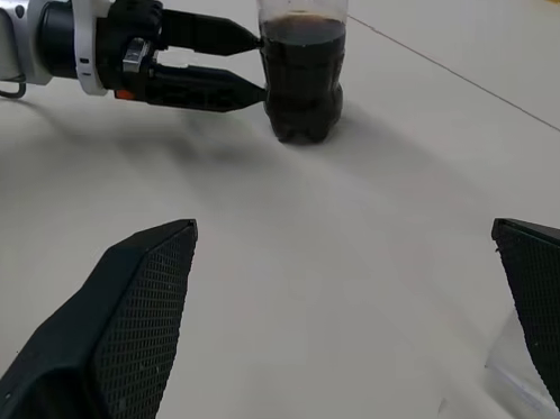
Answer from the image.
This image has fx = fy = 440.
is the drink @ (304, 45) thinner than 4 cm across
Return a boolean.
false

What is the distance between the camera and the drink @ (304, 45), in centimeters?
28.4

